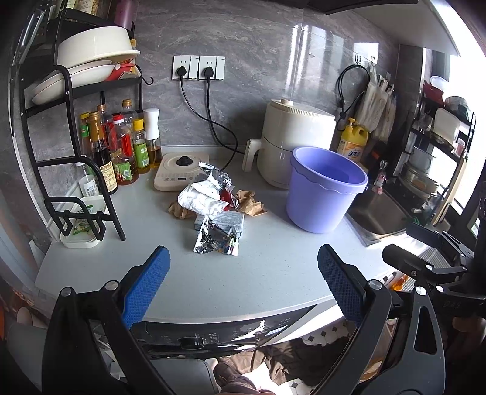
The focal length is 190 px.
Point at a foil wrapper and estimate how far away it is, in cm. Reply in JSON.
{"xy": [211, 238], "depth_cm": 36.6}
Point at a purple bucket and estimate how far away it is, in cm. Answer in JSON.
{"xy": [326, 181], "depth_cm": 33.4}
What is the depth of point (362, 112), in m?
0.636
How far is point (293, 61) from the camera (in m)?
0.542
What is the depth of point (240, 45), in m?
0.487
